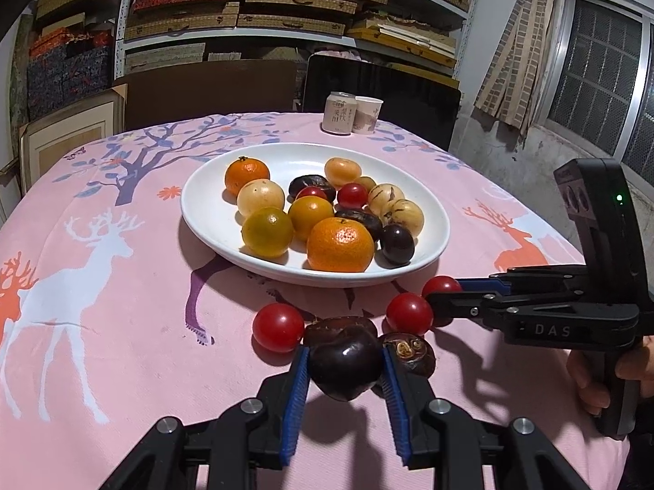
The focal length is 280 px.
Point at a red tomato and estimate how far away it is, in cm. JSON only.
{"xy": [278, 326], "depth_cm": 15.2}
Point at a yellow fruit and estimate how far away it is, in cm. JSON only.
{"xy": [268, 231], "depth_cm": 18.7}
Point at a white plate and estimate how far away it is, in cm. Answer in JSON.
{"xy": [209, 214], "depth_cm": 23.0}
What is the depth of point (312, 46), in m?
1.069
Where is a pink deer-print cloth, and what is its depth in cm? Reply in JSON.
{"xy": [125, 324], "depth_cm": 14.6}
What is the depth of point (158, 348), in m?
0.143
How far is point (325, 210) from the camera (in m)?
0.217
